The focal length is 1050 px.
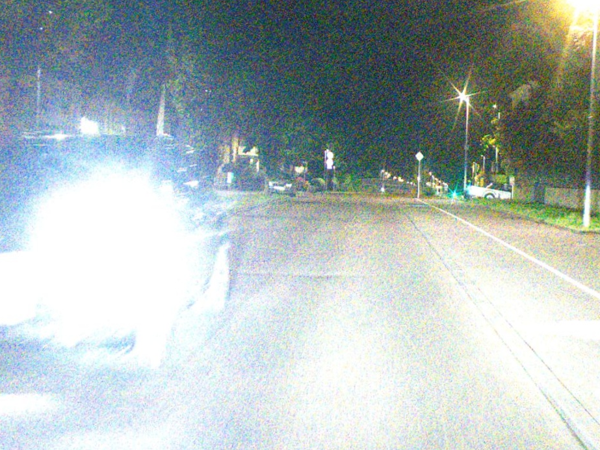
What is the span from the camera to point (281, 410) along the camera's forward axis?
6980 mm

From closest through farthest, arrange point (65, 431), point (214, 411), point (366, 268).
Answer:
point (65, 431), point (214, 411), point (366, 268)

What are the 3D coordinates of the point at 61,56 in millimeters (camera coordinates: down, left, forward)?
(-2212, 3258, 14735)

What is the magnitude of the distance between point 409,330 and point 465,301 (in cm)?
235

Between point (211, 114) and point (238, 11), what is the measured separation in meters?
3.34

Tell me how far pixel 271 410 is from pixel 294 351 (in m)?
2.22

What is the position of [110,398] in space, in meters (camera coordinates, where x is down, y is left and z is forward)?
(1.10, 1.25, 7.24)

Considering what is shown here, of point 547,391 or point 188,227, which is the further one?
point 188,227

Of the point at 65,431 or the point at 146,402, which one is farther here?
the point at 146,402

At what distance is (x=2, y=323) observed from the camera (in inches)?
296

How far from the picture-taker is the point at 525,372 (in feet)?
26.1

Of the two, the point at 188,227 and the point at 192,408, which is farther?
the point at 188,227

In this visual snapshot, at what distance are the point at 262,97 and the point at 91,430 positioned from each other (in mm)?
48195

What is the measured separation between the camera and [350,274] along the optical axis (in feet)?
51.4

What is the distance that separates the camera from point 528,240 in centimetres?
2256

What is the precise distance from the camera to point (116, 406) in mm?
7005

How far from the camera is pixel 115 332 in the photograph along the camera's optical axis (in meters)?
7.74

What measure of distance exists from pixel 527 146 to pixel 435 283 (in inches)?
1472

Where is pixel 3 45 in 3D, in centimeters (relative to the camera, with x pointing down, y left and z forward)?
(-225, 388, 1421)

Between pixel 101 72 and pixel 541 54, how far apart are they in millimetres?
29465

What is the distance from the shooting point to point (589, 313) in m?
10.9

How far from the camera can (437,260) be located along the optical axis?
1807cm

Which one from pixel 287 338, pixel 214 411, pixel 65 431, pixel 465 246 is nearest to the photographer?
pixel 65 431
